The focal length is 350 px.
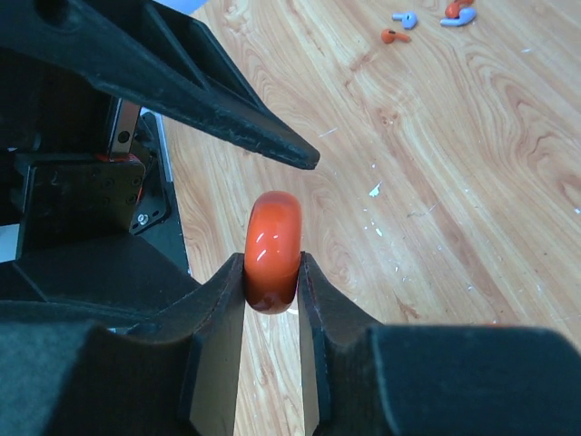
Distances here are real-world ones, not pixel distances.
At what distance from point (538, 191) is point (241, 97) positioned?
0.887ft

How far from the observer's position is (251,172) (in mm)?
422

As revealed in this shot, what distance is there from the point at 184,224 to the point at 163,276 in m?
0.293

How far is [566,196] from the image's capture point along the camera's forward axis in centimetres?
27.3

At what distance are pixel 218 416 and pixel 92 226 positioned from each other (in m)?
0.114

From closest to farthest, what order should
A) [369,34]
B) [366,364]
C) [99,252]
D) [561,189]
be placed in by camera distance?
1. [366,364]
2. [99,252]
3. [561,189]
4. [369,34]

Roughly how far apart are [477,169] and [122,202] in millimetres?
286

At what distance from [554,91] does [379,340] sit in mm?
369

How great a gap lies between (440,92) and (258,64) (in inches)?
9.95

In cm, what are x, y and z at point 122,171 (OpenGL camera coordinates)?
(-7.5, 2.0, -15.8)

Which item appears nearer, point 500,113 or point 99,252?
point 99,252

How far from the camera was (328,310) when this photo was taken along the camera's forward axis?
0.088 m

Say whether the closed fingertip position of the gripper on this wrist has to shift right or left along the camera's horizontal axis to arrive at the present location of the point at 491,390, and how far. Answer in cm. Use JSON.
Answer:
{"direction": "right", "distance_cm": 2.4}

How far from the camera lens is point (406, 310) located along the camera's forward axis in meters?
0.294

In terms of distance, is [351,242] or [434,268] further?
[351,242]

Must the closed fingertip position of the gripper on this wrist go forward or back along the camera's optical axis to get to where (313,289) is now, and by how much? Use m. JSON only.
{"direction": "back", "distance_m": 0.045}

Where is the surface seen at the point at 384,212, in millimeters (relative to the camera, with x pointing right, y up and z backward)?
(91, 3, -333)

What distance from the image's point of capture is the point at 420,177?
0.329 metres

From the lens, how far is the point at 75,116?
14.2 centimetres

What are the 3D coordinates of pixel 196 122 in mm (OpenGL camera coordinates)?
(-27, 27, -102)

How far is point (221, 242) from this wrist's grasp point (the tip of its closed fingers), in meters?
0.265

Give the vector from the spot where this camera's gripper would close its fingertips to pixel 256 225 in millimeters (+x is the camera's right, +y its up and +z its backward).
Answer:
(-5, 16, 24)

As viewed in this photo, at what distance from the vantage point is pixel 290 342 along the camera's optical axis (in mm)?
328

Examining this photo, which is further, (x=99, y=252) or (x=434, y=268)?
(x=434, y=268)

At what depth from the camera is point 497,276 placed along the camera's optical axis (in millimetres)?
274

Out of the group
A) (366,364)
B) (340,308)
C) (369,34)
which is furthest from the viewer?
(369,34)

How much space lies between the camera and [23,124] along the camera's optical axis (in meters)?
0.117
